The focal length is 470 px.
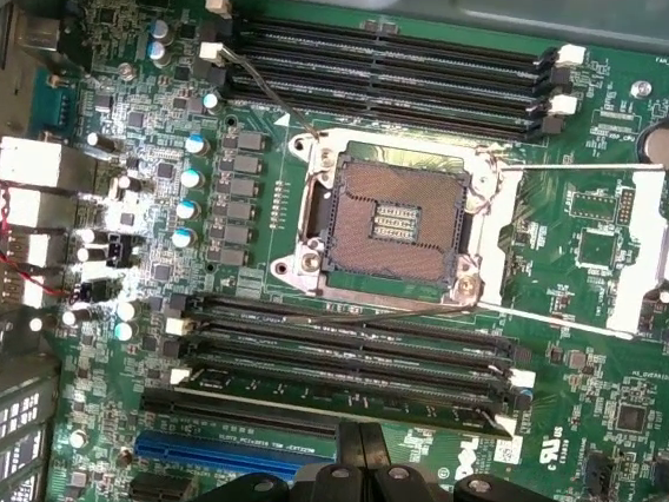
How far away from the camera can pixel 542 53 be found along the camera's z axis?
0.669 feet

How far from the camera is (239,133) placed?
0.667ft

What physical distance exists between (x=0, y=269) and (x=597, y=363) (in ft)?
0.871

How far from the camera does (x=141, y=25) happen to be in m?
0.209

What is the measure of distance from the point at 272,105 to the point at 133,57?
2.65 inches

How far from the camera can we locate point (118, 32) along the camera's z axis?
0.686ft

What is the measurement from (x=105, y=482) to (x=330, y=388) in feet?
0.384

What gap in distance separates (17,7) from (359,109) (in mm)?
143

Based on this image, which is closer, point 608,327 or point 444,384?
point 608,327

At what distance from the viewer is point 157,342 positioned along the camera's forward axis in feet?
0.694

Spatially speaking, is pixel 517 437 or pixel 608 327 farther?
pixel 517 437

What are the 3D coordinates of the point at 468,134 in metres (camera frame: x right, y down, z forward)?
(0.060, -0.052, 0.210)

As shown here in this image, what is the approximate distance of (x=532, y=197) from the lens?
21.1 centimetres

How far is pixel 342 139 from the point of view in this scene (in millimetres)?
209

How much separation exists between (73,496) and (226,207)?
0.504ft

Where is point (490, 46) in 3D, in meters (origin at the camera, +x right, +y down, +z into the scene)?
(0.069, -0.090, 0.207)

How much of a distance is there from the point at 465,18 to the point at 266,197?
118 mm

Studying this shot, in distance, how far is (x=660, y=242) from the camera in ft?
0.520

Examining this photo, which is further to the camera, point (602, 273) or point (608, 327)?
point (602, 273)

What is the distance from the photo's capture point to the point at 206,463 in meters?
0.202

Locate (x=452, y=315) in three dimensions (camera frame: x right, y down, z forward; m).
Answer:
(0.053, 0.029, 0.210)
